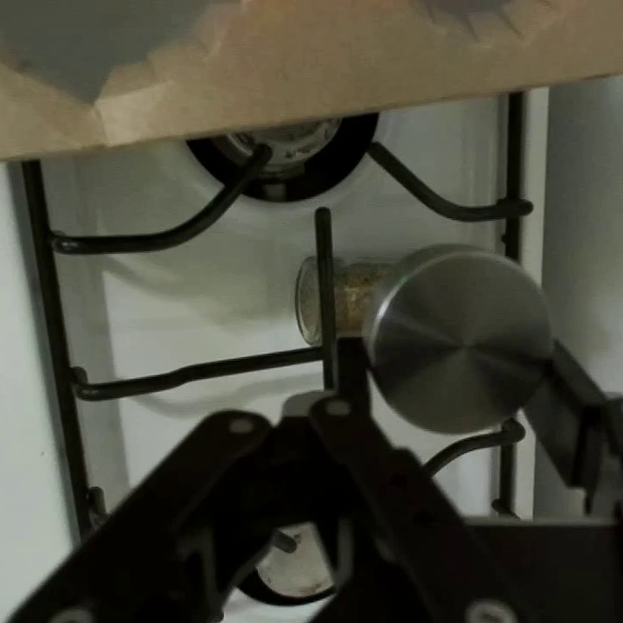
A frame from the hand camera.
**Which border of the image, left or right, is nearer to the dark curved bar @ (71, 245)?**
left

**Placing a thin print of this photo face up on a lightbox and looking down, which side would the round metal lid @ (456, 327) appear on: right or left?**
right

**Which direction should the round metal lid be pushed, away from the camera or toward the camera, so it ends up the same distance from the lens as the dark curved bar?**
away from the camera

**Shifting the dark curved bar which way, left or right in the camera view, would widen the horizontal gap between it and the round metal lid?**
left

**Which of the round metal lid or the dark curved bar could the wrist camera touch with a shorter straight move?**
the round metal lid

